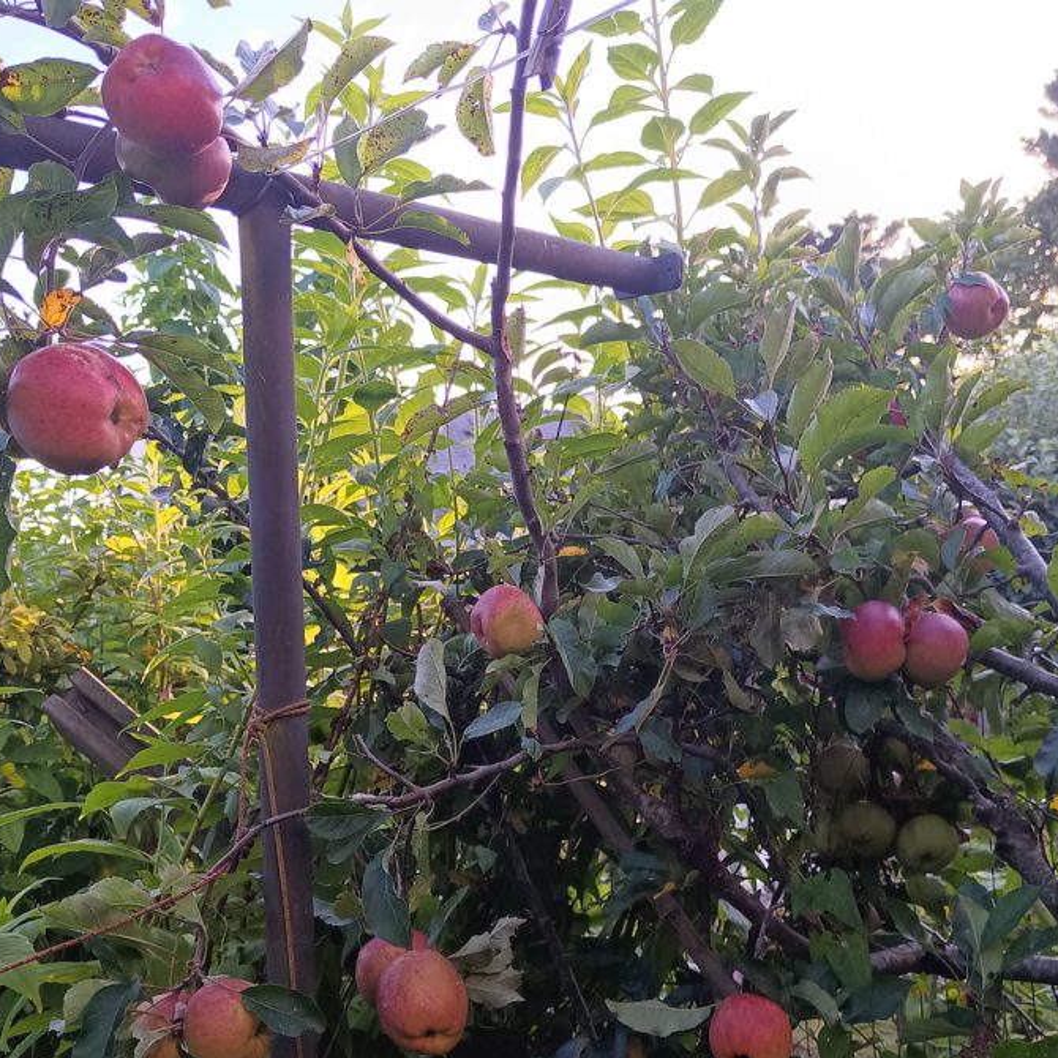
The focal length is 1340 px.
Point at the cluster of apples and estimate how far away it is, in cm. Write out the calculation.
Position in the image: (168, 120)
Edge pixels: (138, 38), (201, 206)
Span in pixels = sqrt((201 - 138)^2 + (206 - 38)^2) = 179 px
Actual span ≈ 9.9 cm
Depth = focal length * actual span / span in pixels = 1340 * 9.9 / 179 = 74.1 cm
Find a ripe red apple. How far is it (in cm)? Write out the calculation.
Position in the image: (75, 408)
Edge pixels: (8, 384), (142, 431)
Span in pixels = sqrt((142 - 8)^2 + (431 - 384)^2) = 142 px
Actual span ≈ 7.8 cm
Depth = focal length * actual span / span in pixels = 1340 * 7.8 / 142 = 73.6 cm
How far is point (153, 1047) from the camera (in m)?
0.842
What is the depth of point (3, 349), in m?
0.771
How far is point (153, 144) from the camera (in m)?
0.736
